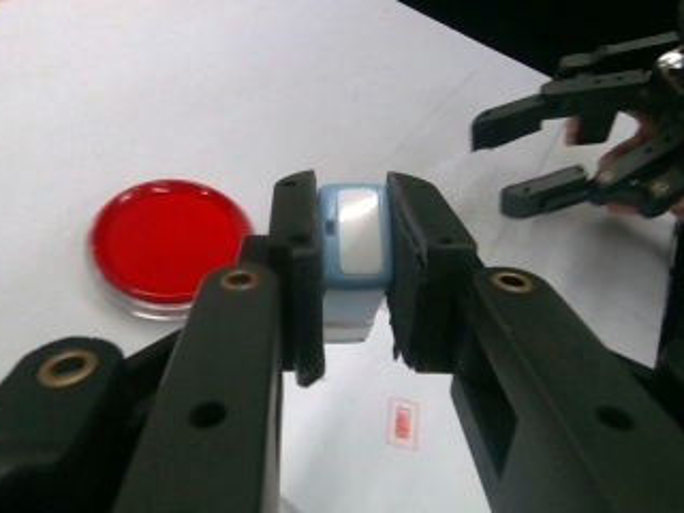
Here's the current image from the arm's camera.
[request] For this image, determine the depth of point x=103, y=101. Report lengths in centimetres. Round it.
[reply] It's 29 cm away.
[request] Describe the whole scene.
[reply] A dark gripper holds a small light-blue object with a pale label on top, above a white surface. A round red dish with a clear rim sits to the left, and a small red rectangular mark is on the surface below. Another dark gripper reaches in from the upper right, with part of a person's hand visible behind it.
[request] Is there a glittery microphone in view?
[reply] No, there isn't.
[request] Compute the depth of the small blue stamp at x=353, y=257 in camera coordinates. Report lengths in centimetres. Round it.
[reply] Around 10 cm.
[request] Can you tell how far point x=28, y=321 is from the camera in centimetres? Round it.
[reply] Estimated at 19 cm.
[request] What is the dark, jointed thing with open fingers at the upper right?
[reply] Another gripper
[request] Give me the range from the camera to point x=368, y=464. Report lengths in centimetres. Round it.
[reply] About 19 cm.
